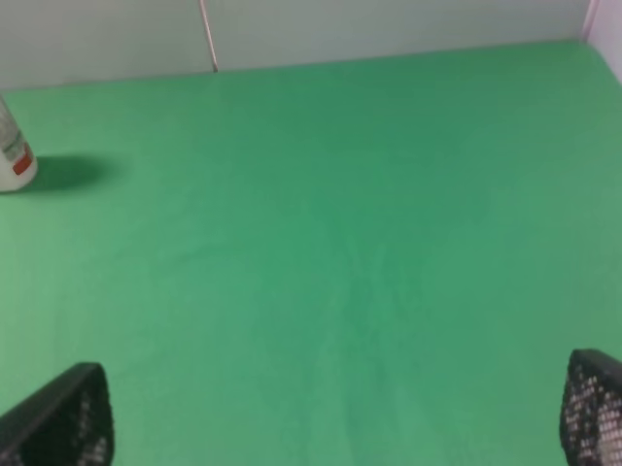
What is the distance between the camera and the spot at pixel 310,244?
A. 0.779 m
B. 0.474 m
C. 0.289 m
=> B
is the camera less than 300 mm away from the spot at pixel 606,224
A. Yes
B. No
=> B
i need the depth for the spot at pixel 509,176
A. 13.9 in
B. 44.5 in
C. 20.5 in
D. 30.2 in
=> C
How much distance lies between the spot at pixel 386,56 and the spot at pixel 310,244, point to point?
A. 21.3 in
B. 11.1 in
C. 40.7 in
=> B
